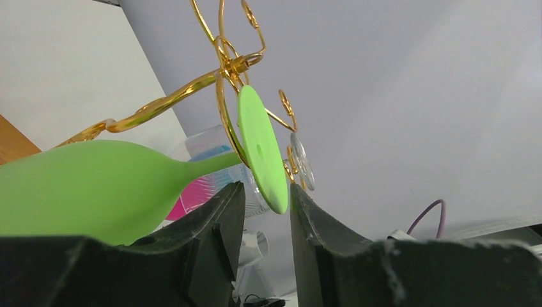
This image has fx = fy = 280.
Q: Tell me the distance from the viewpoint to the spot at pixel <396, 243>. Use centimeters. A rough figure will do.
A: 3
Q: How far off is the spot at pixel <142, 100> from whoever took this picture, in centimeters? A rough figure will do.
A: 63
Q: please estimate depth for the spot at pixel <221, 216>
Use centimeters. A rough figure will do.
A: 10
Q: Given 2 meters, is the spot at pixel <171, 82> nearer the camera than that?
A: yes
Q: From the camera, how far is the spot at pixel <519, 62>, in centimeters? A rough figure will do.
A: 69
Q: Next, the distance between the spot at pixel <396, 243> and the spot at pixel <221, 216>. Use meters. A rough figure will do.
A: 0.07
